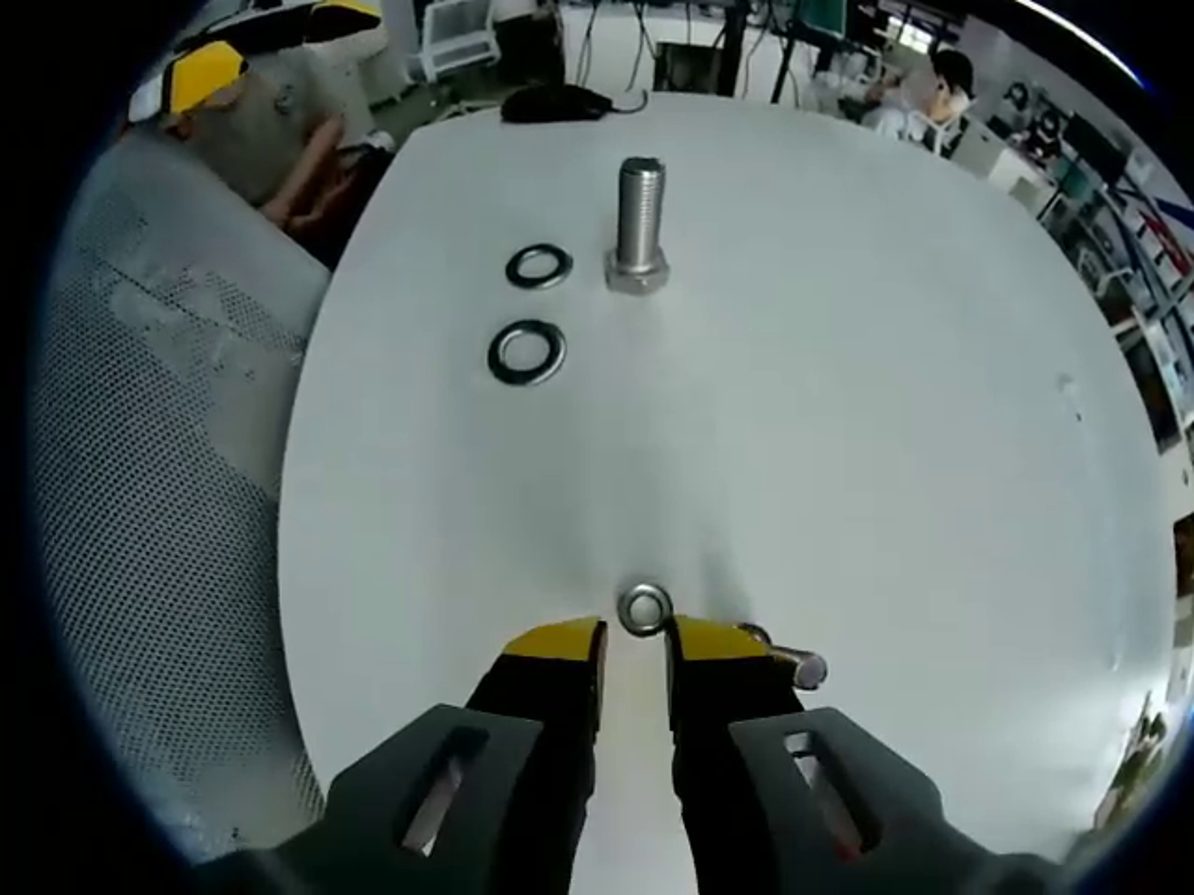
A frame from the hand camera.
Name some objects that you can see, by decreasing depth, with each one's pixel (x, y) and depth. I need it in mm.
metal washer: [564, 260], 191 mm
silver metal bolt: [637, 265], 171 mm
metal washer: [551, 334], 170 mm
metal washer: [646, 590], 132 mm
silver metal bolt: [810, 668], 70 mm

